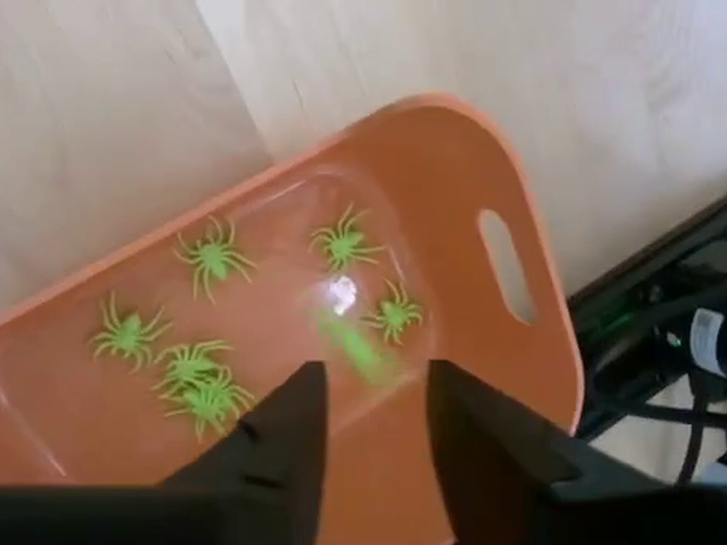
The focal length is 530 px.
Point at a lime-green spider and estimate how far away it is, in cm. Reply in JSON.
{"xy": [399, 314], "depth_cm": 26.1}
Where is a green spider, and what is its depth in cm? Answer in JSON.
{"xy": [213, 256], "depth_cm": 22.9}
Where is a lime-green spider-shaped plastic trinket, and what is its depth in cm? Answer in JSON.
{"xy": [216, 399], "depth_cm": 24.6}
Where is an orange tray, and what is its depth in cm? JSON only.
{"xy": [13, 410], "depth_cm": 22.3}
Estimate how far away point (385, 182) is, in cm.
23.4
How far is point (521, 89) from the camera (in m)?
0.26
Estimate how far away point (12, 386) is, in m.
0.22
